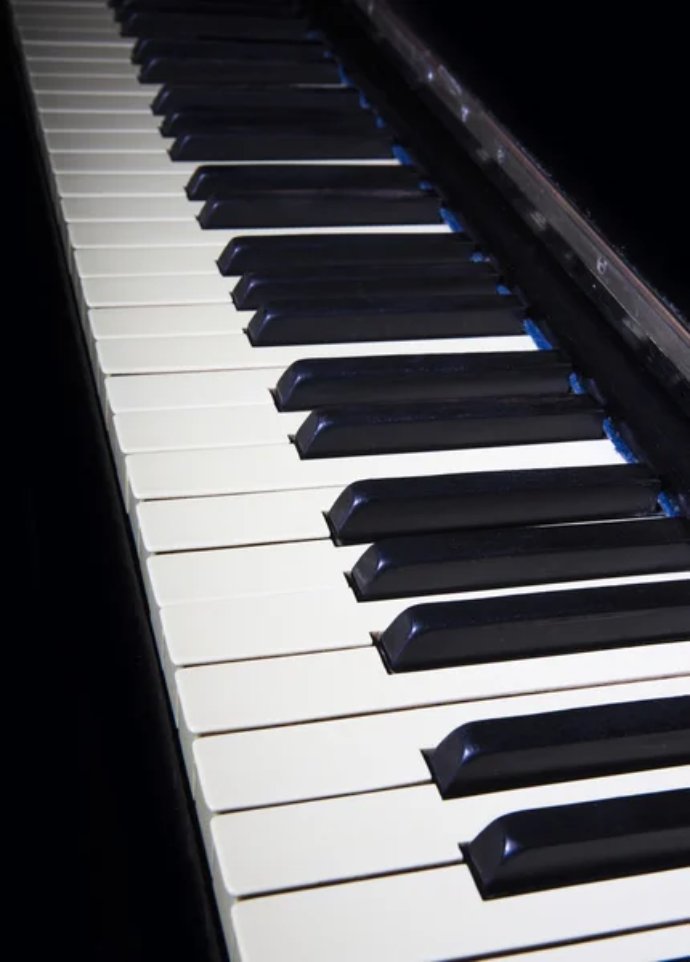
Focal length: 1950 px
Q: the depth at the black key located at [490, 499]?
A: about 544 mm
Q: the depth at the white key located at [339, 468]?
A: about 558 mm
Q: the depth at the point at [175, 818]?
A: about 476 mm
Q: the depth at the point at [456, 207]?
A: about 695 mm
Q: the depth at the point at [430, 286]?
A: about 642 mm
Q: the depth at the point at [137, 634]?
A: about 519 mm
